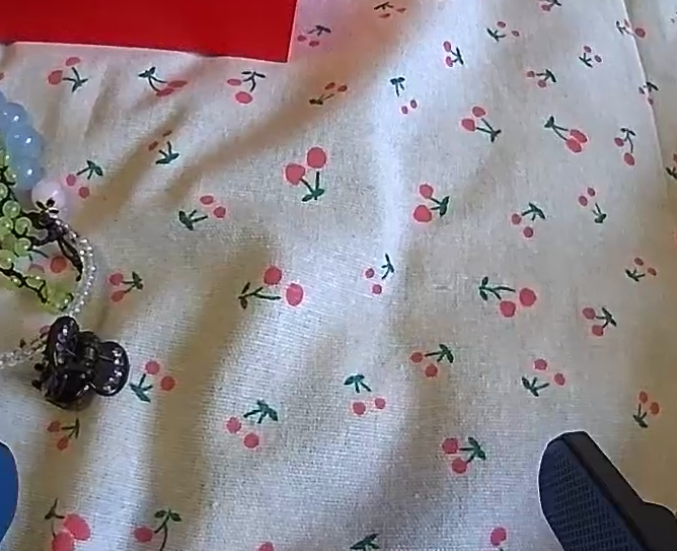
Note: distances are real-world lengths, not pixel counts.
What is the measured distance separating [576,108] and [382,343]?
5.11 inches

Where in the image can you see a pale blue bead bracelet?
(24, 141)

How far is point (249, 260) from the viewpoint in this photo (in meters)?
0.178

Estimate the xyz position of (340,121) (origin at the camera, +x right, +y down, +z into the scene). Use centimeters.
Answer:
(0.1, -4.9, 19.7)

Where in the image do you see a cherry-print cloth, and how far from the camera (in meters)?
(483, 208), 0.208 meters

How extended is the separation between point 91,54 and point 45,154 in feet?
0.144

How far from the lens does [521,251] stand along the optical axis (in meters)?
0.204

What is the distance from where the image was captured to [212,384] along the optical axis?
6.51 inches

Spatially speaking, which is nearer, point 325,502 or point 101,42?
point 325,502

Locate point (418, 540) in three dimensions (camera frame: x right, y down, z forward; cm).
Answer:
(2.2, 7.0, 15.4)

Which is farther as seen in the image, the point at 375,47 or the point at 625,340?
the point at 375,47

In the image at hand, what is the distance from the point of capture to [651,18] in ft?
0.870

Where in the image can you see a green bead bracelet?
(4, 219)

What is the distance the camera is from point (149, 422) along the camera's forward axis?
0.525 ft

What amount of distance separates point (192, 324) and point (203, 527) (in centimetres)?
5.6

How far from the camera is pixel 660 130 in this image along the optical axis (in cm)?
24.1

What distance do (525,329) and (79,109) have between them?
164 millimetres

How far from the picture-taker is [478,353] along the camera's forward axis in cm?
18.3

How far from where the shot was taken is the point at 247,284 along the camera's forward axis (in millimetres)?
175
